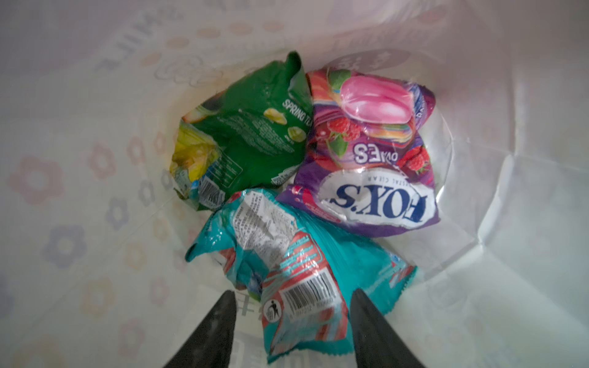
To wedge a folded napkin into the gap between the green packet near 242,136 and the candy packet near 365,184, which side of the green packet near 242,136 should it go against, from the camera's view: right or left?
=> right
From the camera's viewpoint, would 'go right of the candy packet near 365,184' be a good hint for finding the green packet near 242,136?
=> no
